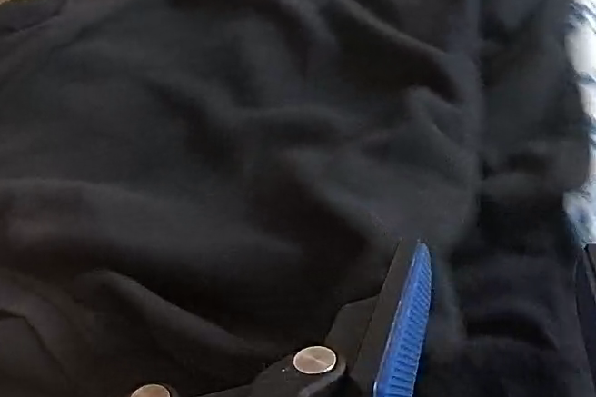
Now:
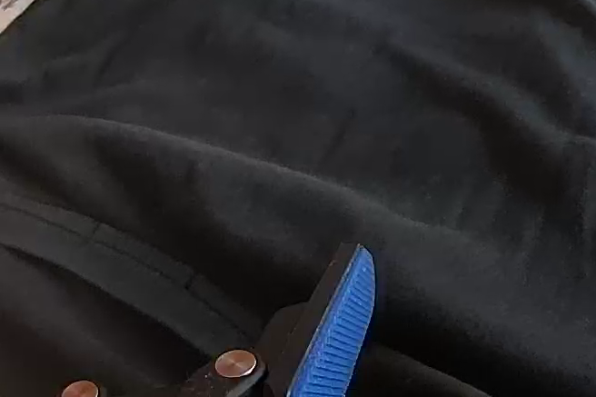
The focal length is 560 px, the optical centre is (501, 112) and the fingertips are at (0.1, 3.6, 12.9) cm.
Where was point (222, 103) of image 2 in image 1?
[37, 152]
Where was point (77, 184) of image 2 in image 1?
out of view
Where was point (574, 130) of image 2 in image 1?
[251, 107]
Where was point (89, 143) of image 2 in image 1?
out of view
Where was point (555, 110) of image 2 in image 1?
[240, 95]
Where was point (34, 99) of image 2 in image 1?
out of view
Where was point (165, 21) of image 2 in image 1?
[4, 99]
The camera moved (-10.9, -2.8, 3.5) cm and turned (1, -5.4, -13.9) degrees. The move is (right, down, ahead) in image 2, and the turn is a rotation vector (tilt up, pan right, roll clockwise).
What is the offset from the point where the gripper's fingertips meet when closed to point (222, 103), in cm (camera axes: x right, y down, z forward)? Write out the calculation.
In image 1: (37, 152)
Lens distortion: too large to triangulate
Estimated depth ≈ 20.9 cm
Right of the camera ≈ -11.4 cm
Down from the camera ≈ -0.4 cm
From the fingertips = (right, down, depth) − fingertips = (-11.4, -0.4, 20.9) − (0.1, 3.6, 12.9) = (-11.5, -4.0, 8.0) cm
Is that point where the fingertips would close? no
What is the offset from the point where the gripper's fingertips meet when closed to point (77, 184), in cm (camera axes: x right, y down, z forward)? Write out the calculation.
In image 1: out of view, so can't triangulate
Estimated depth ≈ 17.3 cm
Right of the camera ≈ -16.7 cm
Down from the camera ≈ 2.9 cm
From the fingertips = (right, down, depth) − fingertips = (-16.7, 2.9, 17.3) − (0.1, 3.6, 12.9) = (-16.8, -0.7, 4.4) cm
Is that point where the fingertips would close? no
